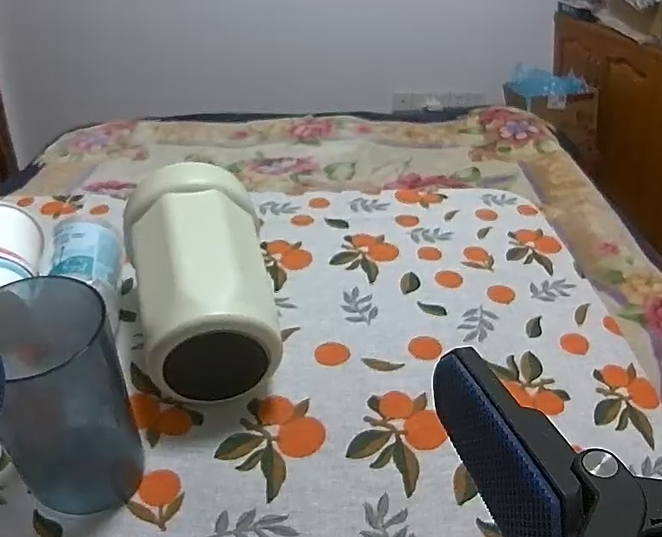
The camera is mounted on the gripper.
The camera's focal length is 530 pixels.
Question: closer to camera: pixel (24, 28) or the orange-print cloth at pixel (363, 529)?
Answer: Going with the orange-print cloth at pixel (363, 529).

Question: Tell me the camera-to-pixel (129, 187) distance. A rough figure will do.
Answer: Maybe 1098 millimetres.

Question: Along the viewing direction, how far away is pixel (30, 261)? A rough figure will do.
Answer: The depth is 321 millimetres.

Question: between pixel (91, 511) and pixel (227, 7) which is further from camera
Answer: That's pixel (227, 7).

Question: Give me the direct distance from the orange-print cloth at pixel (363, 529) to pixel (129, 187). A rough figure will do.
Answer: It's about 1032 millimetres.

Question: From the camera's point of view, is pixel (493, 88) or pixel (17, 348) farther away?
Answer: Pixel (493, 88) is more distant.

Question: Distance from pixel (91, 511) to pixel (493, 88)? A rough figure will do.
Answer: roughly 2406 millimetres

